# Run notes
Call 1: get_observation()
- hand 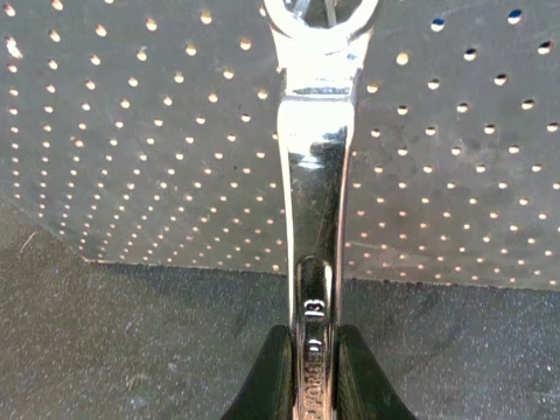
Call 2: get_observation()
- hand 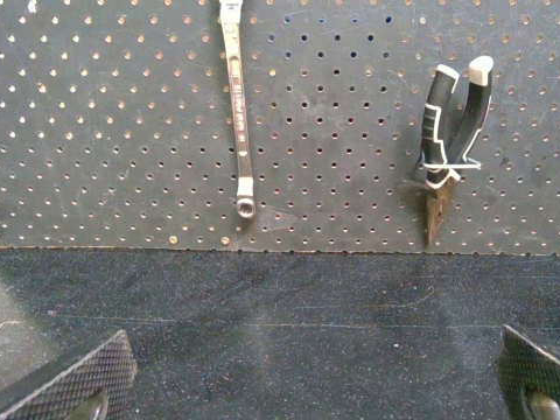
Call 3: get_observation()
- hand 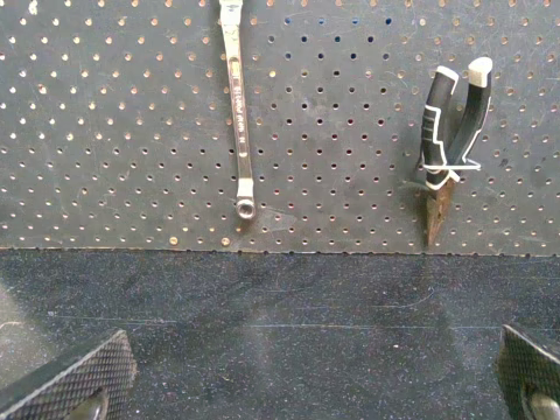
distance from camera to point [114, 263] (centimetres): 37.8
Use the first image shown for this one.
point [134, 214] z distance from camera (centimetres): 30.2
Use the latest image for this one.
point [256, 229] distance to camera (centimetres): 37.2
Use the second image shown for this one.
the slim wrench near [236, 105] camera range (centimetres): 31.0
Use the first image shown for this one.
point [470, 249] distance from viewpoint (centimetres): 24.3
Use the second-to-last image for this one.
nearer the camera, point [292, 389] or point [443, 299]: point [292, 389]
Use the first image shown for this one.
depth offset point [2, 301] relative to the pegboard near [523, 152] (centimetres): 23.2
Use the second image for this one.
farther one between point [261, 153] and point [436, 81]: point [261, 153]
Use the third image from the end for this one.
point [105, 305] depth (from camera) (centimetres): 36.6
